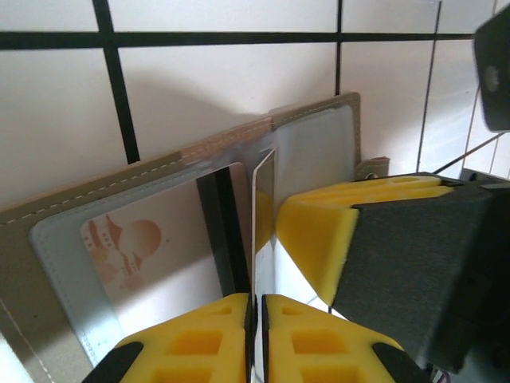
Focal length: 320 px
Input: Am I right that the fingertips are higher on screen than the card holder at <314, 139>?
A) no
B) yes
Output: A)
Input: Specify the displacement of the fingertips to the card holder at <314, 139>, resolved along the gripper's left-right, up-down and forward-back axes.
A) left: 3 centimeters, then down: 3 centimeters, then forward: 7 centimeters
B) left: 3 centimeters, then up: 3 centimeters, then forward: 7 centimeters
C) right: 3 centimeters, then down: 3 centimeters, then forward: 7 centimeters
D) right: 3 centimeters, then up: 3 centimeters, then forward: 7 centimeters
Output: D)
